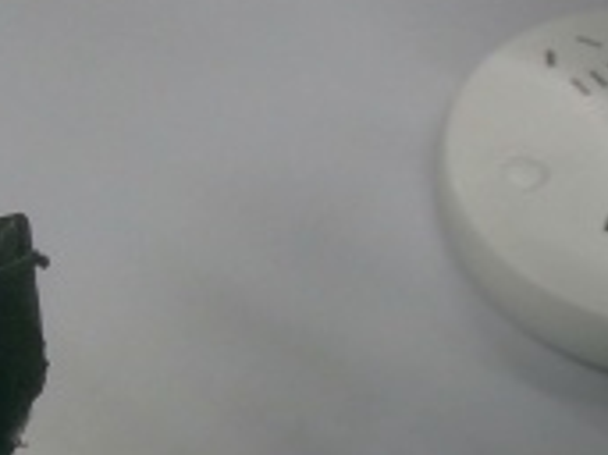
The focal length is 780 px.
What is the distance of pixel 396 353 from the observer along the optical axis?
0.684 ft

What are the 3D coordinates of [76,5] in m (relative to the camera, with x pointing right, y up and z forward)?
(-0.095, 0.093, 0.324)

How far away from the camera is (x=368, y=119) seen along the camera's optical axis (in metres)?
0.26

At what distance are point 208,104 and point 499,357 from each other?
13.7 cm

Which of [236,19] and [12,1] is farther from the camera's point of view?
[12,1]

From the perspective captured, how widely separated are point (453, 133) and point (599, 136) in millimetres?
39

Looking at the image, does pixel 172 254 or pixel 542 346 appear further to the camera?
pixel 172 254

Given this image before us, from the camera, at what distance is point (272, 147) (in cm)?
26.0

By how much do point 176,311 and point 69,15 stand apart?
0.16m

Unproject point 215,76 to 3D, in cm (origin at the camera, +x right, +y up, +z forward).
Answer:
(-3.2, 5.6, 28.5)

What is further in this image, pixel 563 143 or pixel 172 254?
pixel 172 254

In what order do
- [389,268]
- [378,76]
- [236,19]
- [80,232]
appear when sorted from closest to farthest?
[389,268]
[80,232]
[378,76]
[236,19]

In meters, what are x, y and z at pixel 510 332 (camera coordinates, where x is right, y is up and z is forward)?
(0.056, -0.028, 0.207)

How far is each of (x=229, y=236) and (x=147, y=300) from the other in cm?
3.1

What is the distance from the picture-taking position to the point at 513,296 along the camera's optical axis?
0.19m

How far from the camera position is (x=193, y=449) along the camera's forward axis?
0.661 feet

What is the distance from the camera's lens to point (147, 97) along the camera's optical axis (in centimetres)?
28.4

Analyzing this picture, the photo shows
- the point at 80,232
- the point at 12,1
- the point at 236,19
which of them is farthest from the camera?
the point at 12,1

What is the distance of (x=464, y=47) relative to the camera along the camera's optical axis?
275mm

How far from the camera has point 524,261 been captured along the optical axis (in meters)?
0.19

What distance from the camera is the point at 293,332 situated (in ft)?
0.71

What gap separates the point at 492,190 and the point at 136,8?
18.4 centimetres

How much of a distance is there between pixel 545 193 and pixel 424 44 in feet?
0.34
